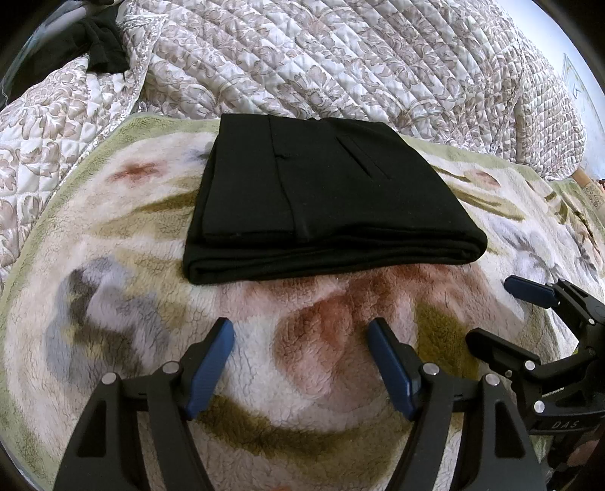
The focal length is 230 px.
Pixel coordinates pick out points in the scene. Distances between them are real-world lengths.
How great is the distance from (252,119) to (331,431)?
0.250 m

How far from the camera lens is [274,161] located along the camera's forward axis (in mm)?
164

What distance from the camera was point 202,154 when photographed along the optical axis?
0.219 m

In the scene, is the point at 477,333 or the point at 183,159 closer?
the point at 477,333

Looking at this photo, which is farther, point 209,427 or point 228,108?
point 228,108

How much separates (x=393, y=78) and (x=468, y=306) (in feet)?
1.289

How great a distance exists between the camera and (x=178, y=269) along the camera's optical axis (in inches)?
5.07

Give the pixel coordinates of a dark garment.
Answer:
(102, 53)

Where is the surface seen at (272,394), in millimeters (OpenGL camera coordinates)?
(-12, -61, -91)

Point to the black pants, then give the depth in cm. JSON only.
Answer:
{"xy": [321, 196], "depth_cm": 13.5}

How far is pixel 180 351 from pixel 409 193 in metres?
0.170

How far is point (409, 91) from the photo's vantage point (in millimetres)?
300

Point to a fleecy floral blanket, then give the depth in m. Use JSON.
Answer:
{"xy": [114, 302], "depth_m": 0.100}

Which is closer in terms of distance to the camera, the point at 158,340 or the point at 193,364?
the point at 193,364

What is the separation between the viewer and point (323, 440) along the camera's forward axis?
3.03 inches

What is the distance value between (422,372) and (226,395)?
8.3 cm

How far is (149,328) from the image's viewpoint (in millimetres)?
100

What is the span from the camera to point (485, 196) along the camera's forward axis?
0.772ft

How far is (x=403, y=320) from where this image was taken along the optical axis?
0.114 meters

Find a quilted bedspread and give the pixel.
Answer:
(359,57)

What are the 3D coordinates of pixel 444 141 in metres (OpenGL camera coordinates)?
(0.305, 0.245, -0.369)
